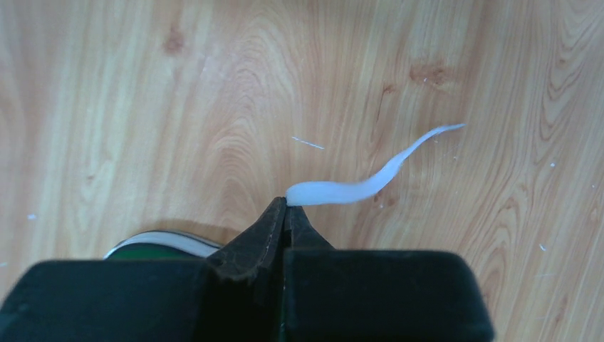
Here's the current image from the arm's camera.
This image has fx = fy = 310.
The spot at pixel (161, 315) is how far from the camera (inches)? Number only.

1.2

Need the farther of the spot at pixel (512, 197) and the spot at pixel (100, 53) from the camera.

spot at pixel (512, 197)

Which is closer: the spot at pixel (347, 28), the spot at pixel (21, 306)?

spot at pixel (21, 306)

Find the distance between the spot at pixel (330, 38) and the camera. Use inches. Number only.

7.8

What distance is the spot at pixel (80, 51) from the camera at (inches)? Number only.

7.3

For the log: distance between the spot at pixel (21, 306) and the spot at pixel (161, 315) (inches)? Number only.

0.6

